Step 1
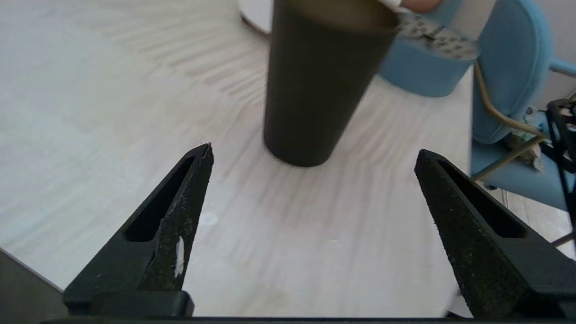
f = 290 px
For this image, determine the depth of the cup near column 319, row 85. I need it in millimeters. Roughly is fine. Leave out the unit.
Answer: 186
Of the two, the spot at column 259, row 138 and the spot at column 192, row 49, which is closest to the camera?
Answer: spot at column 259, row 138
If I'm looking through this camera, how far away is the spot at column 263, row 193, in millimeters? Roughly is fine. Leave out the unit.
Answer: 225
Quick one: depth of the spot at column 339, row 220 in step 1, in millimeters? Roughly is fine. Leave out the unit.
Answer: 220
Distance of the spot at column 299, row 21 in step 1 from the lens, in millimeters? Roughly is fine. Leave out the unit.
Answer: 163
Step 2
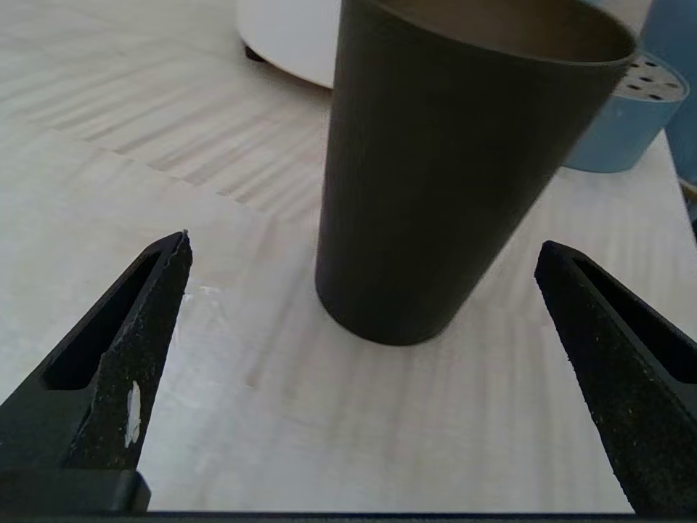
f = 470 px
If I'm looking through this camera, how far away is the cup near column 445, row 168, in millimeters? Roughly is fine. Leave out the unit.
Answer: 133
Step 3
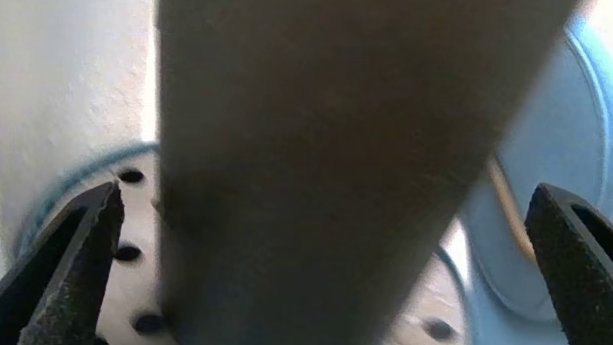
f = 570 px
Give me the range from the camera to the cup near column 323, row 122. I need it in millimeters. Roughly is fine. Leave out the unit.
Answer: 98
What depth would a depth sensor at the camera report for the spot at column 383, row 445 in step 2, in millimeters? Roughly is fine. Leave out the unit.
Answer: 168
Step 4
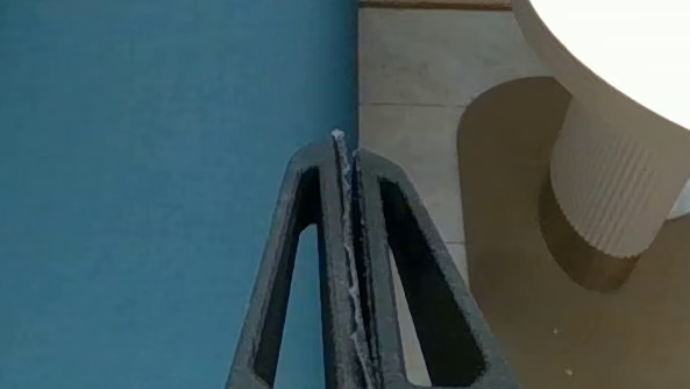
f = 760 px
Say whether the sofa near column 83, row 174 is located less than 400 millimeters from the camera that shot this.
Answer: No
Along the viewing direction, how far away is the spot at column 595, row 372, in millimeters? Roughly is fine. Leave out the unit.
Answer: 1124
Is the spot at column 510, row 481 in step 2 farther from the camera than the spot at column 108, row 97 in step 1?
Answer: No
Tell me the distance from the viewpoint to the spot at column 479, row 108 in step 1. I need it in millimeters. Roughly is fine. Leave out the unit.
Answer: 846
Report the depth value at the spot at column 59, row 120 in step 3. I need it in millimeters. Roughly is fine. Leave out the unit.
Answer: 141
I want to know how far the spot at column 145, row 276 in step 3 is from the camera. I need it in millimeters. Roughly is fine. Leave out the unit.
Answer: 158
